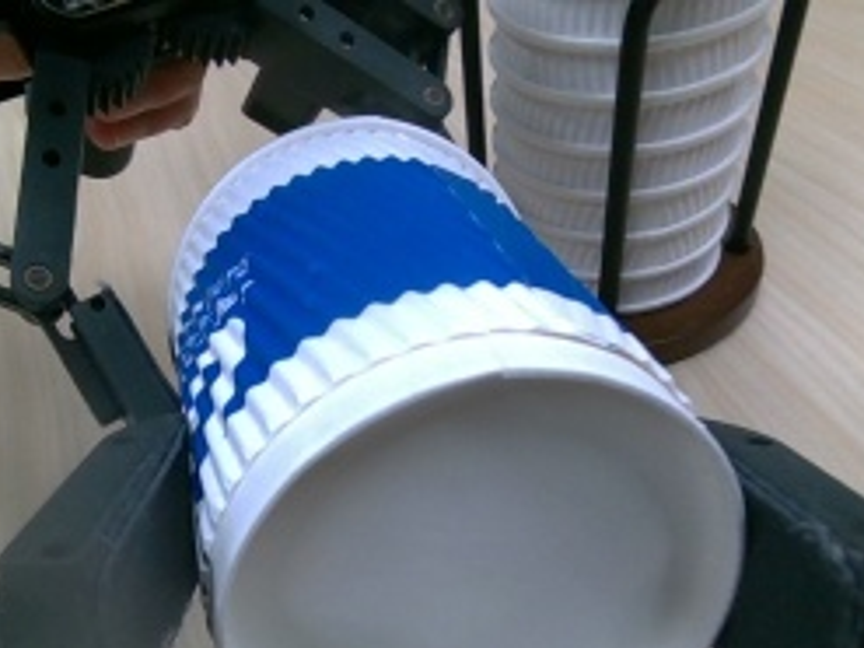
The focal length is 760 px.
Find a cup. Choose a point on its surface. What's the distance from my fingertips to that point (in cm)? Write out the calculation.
Where the fingertips would meet: pixel (422, 463), depth ≈ 11.2 cm
Cup: pixel (470, 513), depth ≈ 7.4 cm
Ahead = object depth - fingertip depth = 7.4 - 11.2 = -3.8 cm
Right of the fingertips ≈ 0.2 cm
Down from the fingertips ≈ 0.3 cm
Total distance = sqrt(ahead^2 + right^2 + down^2) = sqrt((-3.8)^2 + 0.2^2 + 0.3^2) = 3.8 cm
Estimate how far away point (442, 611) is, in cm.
7.9
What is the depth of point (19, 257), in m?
0.140
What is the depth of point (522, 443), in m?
0.070
